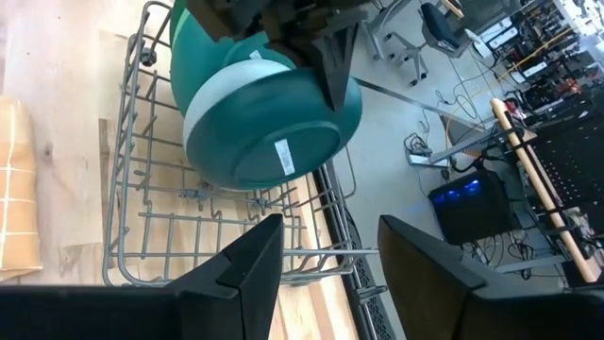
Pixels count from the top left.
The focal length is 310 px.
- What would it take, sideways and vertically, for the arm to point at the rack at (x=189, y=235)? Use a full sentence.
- In the plane normal to the approach direction, the tool must move to align with the rack at (x=189, y=235) by 16.6 centimeters to the left and 16.9 centimeters down.
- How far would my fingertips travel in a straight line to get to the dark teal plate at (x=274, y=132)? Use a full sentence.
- The dark teal plate at (x=274, y=132) is located 17.3 centimeters from the end effector's fingertips.
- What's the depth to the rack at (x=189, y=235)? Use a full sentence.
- The rack at (x=189, y=235) sits 40.9 centimeters from the camera.
